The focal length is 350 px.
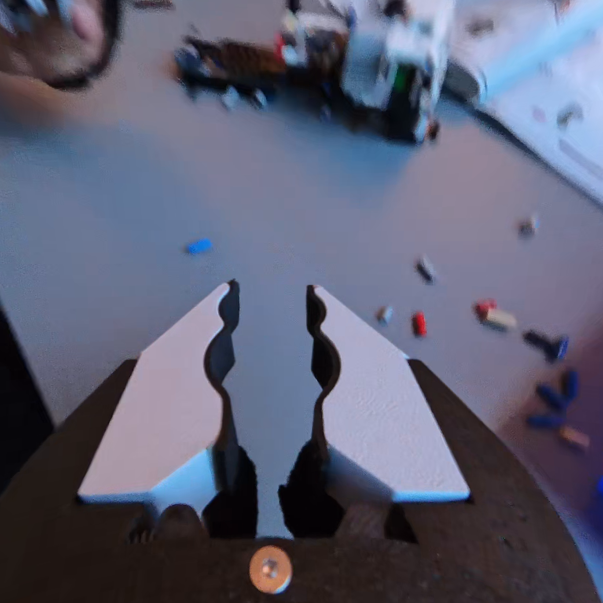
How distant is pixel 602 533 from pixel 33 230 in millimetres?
388

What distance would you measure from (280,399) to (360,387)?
126 millimetres

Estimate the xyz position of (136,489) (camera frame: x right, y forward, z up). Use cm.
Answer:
(-3.0, 5.9, -3.4)

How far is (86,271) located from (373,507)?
244mm

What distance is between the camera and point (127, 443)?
6.7 centimetres

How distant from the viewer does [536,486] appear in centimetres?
6.5

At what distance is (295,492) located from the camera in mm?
182

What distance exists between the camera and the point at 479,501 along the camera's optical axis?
2.43 inches

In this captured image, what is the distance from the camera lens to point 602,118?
29.3 cm

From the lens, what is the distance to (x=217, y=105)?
0.302 meters

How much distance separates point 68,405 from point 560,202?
0.349 metres

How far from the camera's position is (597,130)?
0.288 meters

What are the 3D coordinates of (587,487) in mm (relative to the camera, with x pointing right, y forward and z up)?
(146, 188, -97)

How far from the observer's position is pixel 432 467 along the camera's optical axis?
6.7cm

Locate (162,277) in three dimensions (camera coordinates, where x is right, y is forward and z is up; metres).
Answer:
(-0.095, 0.234, 0.015)

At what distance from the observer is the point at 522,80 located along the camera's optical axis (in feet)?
1.002

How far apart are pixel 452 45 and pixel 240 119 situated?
0.568 feet

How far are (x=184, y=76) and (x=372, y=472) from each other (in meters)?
0.345
